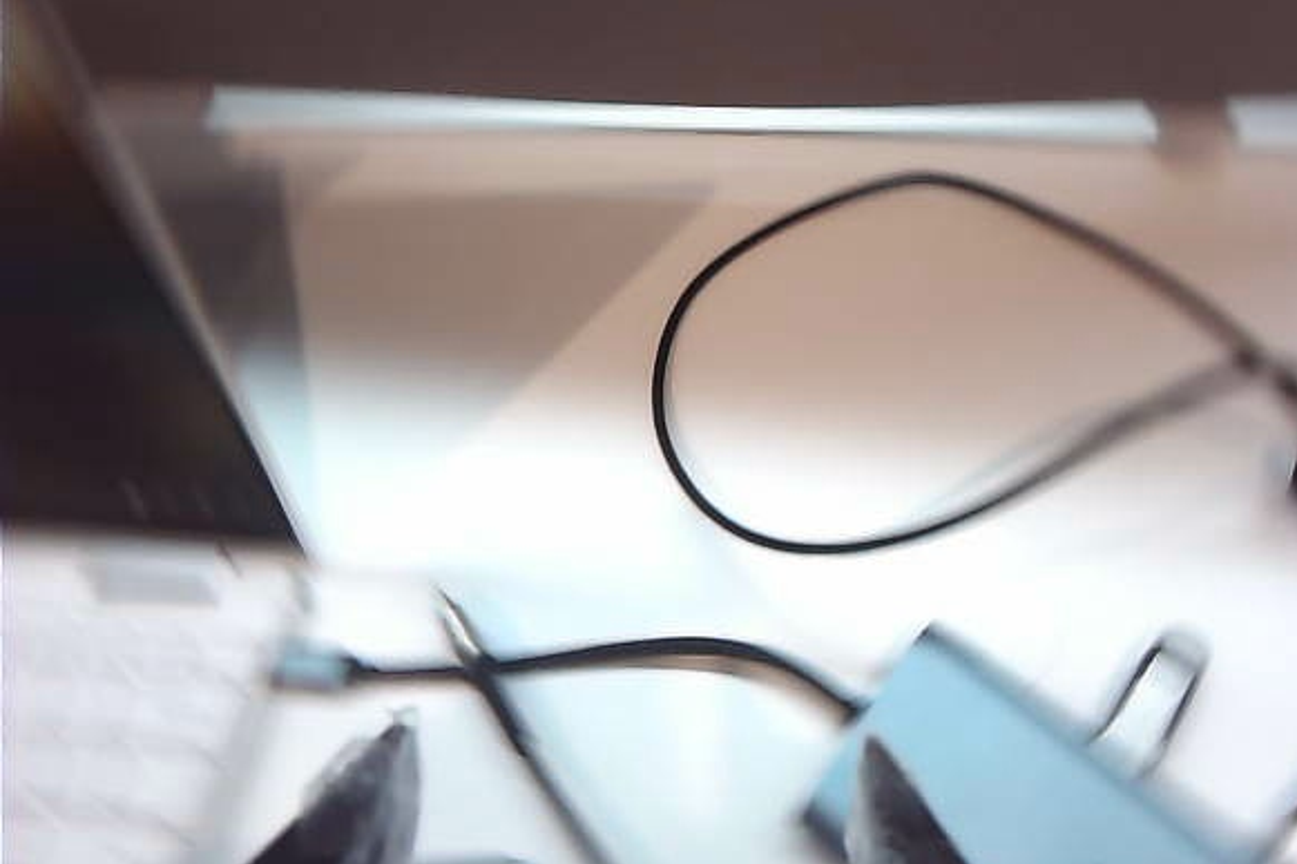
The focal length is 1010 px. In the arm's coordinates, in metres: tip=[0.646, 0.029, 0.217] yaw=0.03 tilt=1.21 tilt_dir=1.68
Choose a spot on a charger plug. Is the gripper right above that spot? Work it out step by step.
Charger plug: pixel (313, 666)
Going straight down, the gripper lands: below the image
Error right in the image ≈ -0.136 m
Error up in the image ≈ 0.065 m
Image right, in the arm's axes = (cos(yaw), sin(yaw)) = (cos(0.03), sin(0.03)) = (1.000, 0.030)
Image up, in the arm's axes = (-sin(yaw), cos(yaw)) = (-0.030, 1.000)
Move = error right × image right + error up × image up = -0.136 × (1.000, 0.030) + 0.065 × (-0.030, 1.000) = (-0.138, 0.061) m
Goal = tip + move = (0.646, 0.029) + (-0.138, 0.061) = (0.508, 0.090) m
Distance to move = √((-0.138)² + 0.061²) = 0.151 m
Lined up (within 0.02 m)? 0.151 ≥ 0.02, so no
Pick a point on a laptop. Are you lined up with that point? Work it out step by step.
Laptop: pixel (110, 487)
Going straight down, the gripper lands: below the image
Error right in the image ≈ -0.198 m
Error up in the image ≈ 0.111 m
Image right, in the arm's axes = (cos(yaw), sin(yaw)) = (cos(0.03), sin(0.03)) = (1.000, 0.030)
Image up, in the arm's axes = (-sin(yaw), cos(yaw)) = (-0.030, 1.000)
Move = error right × image right + error up × image up = -0.198 × (1.000, 0.030) + 0.111 × (-0.030, 1.000) = (-0.201, 0.105) m
Goal = tip + move = (0.646, 0.029) + (-0.201, 0.105) = (0.445, 0.134) m
Distance to move = √((-0.201)² + 0.105²) = 0.227 m
Lined up (within 0.02 m)? 0.227 ≥ 0.02, so no
